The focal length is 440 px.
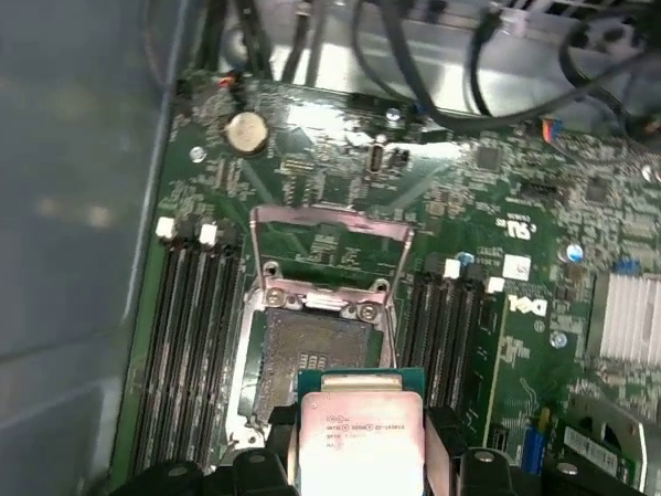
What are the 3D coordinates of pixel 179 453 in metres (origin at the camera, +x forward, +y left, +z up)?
(0.215, 0.075, -0.102)

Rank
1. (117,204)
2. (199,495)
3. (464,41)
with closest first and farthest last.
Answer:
(199,495) < (117,204) < (464,41)

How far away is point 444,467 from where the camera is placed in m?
0.113

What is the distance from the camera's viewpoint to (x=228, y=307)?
218 millimetres

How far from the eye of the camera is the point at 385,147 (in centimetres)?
22.0

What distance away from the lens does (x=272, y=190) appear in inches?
8.82

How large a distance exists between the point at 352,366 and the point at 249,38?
0.181m

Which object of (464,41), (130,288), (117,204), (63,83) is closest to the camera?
(63,83)

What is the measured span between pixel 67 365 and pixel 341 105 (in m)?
0.171

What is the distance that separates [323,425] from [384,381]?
25 mm

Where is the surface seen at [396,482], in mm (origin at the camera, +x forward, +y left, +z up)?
(143, -22, -78)

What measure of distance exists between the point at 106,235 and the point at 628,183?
25.4 centimetres

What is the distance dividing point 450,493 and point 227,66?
0.230 metres

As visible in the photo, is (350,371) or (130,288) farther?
(130,288)

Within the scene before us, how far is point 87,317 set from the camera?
0.594 ft

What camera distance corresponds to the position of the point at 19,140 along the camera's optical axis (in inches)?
5.08

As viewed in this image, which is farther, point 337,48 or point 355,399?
point 337,48

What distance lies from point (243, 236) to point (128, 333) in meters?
0.074

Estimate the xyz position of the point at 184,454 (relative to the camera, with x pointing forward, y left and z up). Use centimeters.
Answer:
(21.5, 7.3, -10.3)

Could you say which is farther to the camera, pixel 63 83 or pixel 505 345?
pixel 505 345

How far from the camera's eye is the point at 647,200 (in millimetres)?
222

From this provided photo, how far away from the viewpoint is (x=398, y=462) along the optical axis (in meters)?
0.142

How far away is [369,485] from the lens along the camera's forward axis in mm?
143
